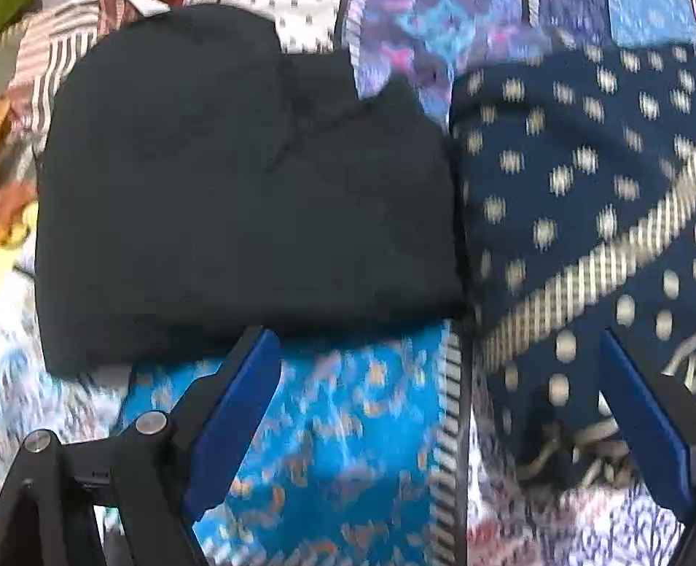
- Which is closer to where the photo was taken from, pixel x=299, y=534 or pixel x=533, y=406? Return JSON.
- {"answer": "pixel x=533, y=406"}
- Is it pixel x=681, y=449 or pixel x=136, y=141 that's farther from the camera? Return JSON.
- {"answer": "pixel x=136, y=141"}
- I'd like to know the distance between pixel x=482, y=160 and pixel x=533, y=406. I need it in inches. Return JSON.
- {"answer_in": 5.0}
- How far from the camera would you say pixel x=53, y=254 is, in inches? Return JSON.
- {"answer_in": 8.4}
